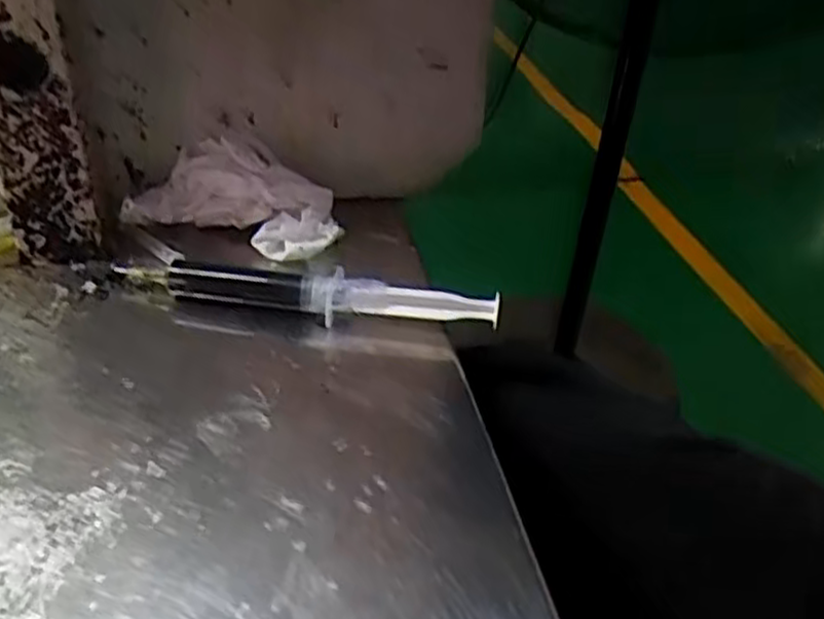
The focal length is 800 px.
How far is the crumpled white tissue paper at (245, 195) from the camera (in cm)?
40.0
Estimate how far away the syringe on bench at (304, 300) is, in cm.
36.0
